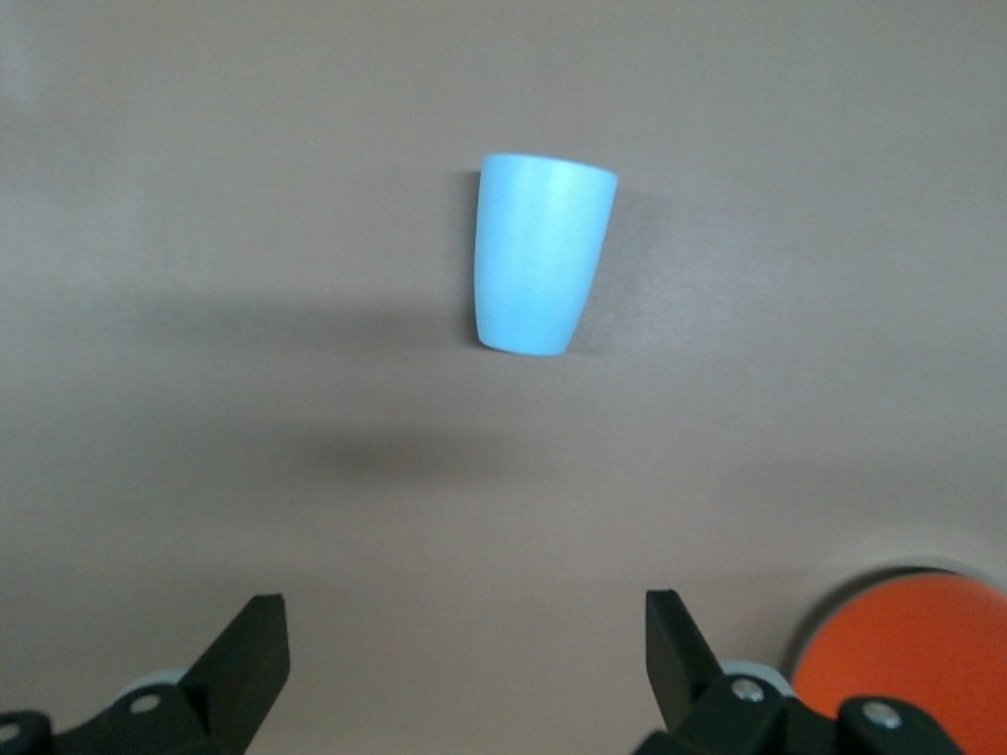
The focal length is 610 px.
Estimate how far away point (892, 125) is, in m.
0.37
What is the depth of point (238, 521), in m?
0.40
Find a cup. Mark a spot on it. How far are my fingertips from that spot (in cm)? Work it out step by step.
Where the fingertips would meet: at (467, 601), depth ≈ 16.4 cm
Cup: at (543, 213), depth ≈ 31.5 cm
Ahead = object depth − fingertip depth = 31.5 − 16.4 = 15.1 cm
Right of the fingertips ≈ 2.9 cm
Down from the fingertips ≈ -14.6 cm
Straight-line distance = √(ahead² + right² + down²) = √(15.1² + 2.9² + (-14.6)²) = 21.2 cm
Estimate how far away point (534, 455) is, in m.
0.40
